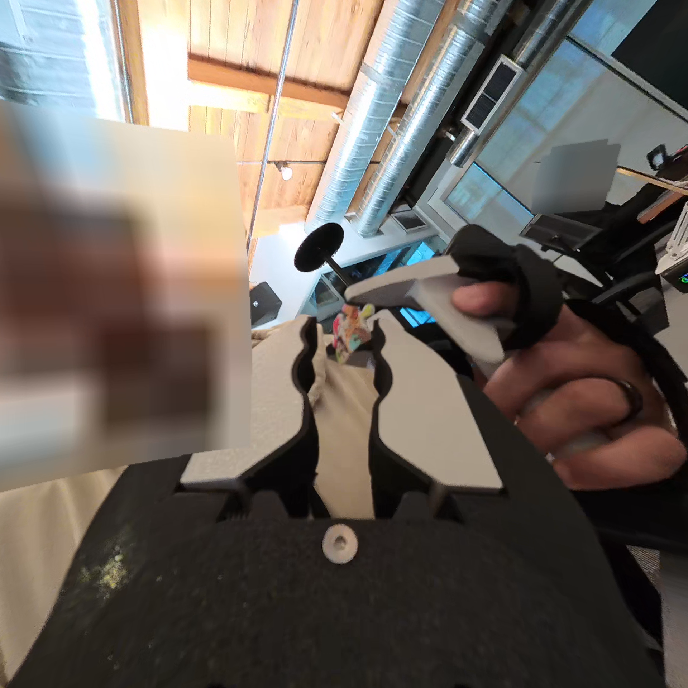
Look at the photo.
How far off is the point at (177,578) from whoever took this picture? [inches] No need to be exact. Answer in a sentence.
The camera is 2 inches from the point at (177,578).
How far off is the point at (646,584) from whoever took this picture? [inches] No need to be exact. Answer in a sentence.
The camera is 9 inches from the point at (646,584).
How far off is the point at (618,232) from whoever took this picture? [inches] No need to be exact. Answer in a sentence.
The camera is 60 inches from the point at (618,232).
